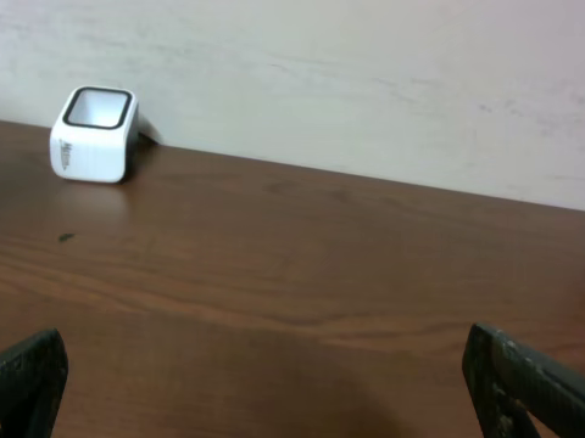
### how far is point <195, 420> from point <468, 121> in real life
About 20.3 inches.

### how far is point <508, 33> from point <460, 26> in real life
About 2.4 inches.

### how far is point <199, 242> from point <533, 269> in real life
About 14.7 inches.

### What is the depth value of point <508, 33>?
About 20.1 inches.

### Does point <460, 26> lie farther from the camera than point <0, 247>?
Yes.

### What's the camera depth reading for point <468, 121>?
It's roughly 22.3 inches from the lens.

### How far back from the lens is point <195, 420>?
Depth: 9.5 inches.

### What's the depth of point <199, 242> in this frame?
15.8 inches or so.

